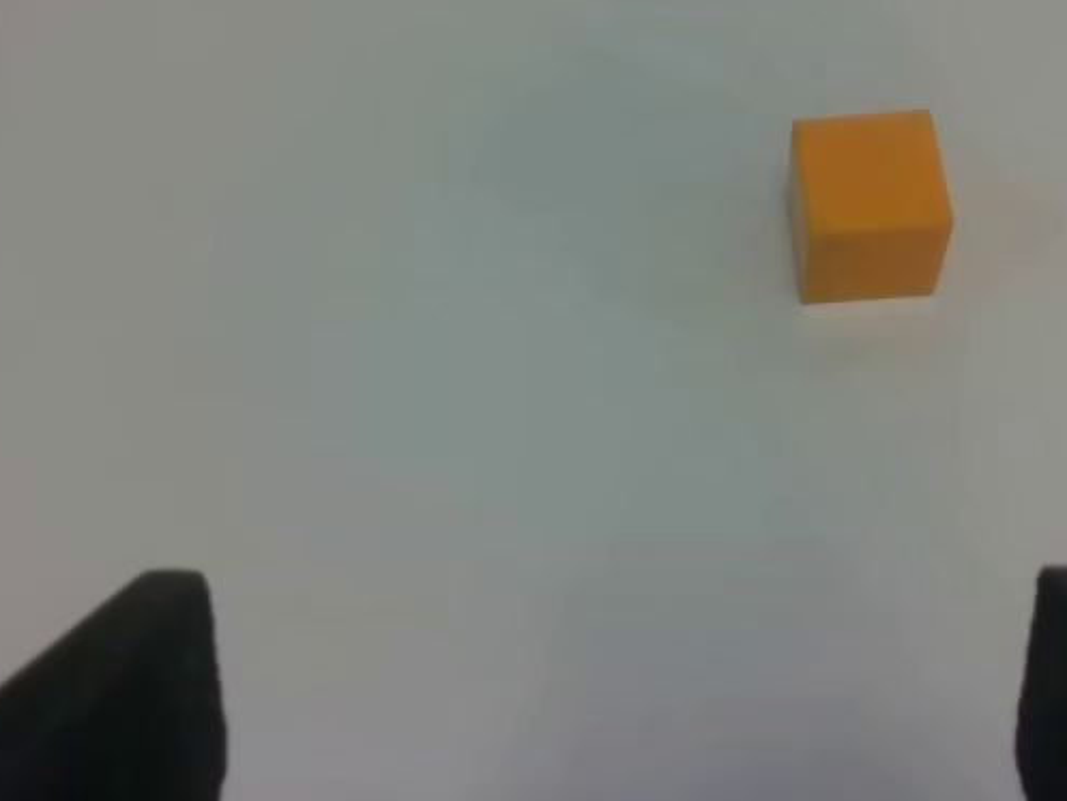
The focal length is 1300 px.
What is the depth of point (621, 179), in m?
0.42
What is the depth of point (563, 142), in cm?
43.5
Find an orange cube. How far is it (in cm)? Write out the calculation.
Position in the image: (870, 202)
Endpoints: (862, 113), (878, 300)
Size in pixels = sqrt((878 - 862)**2 + (300 - 113)**2) = 188 px
True size ~ 5.5 cm
Depth = focal length * true size / size in pixels = 1300 * 5.5 / 188 = 38.0 cm
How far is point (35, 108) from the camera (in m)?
0.46
